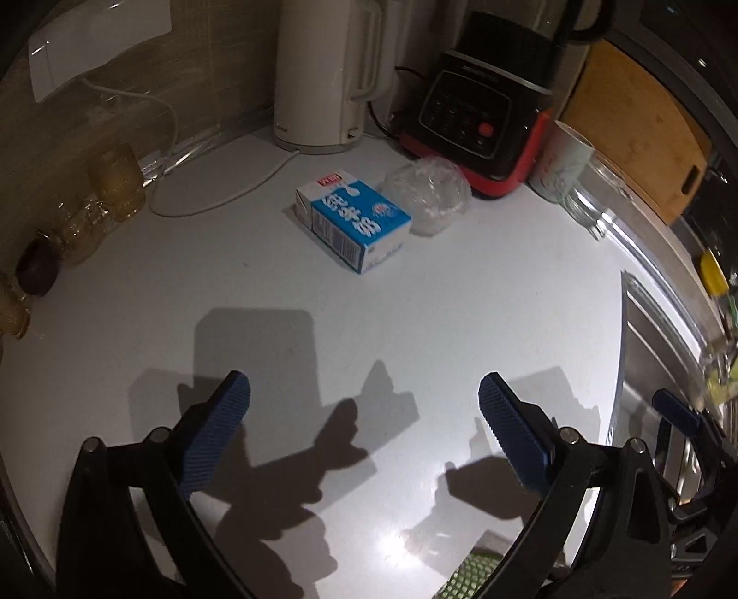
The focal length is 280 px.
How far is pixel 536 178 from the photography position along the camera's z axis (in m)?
0.402

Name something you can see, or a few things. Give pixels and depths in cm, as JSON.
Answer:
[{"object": "blue milk carton", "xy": [355, 224], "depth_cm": 24.4}]

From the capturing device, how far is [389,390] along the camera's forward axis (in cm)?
21.1

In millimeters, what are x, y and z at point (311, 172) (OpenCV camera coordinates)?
(-71, -171, 351)

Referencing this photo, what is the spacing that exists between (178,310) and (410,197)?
0.261m

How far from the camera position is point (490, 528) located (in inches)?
6.00

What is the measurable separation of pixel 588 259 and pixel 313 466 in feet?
1.528

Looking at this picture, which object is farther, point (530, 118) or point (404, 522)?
point (530, 118)

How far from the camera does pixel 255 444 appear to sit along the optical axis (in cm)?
17.4

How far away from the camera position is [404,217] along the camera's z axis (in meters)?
0.257

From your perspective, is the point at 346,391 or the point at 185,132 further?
the point at 185,132

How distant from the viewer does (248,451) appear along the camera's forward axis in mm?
171

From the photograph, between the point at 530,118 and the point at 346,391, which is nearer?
the point at 346,391

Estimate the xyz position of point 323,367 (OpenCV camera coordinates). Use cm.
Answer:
(-3.1, 5.2, 21.4)

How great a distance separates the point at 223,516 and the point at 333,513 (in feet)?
0.264

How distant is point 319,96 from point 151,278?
30.3 centimetres

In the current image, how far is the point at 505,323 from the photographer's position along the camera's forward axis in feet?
0.844

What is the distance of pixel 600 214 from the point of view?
37.3 centimetres
